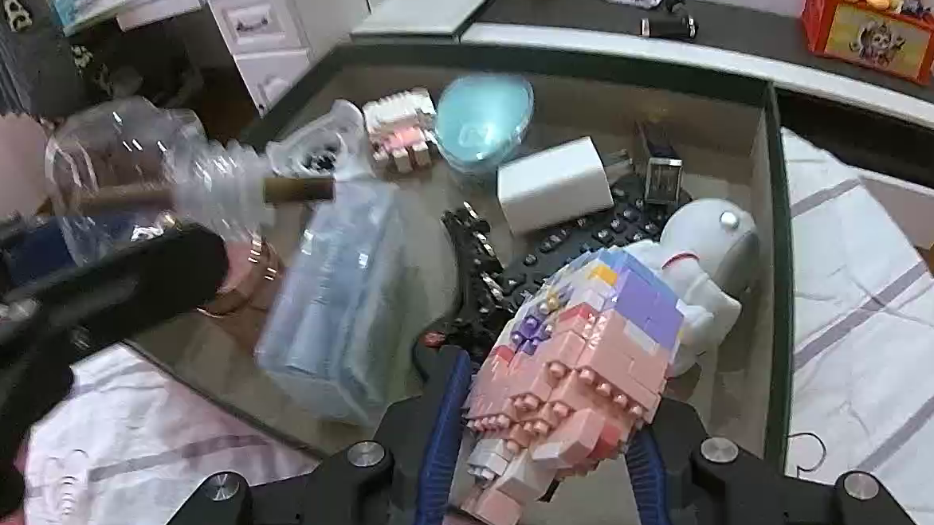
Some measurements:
Q1. Project the centers of the white adapter and the white figurine onto the image's horizontal axis. Which end of the resulting interval, right or left, comes from the white figurine?
A1. Right.

Q2. Which side of the remote control, left or right from the camera's view, is nearer to the white figurine for a hand to reach in?
A2. Right.

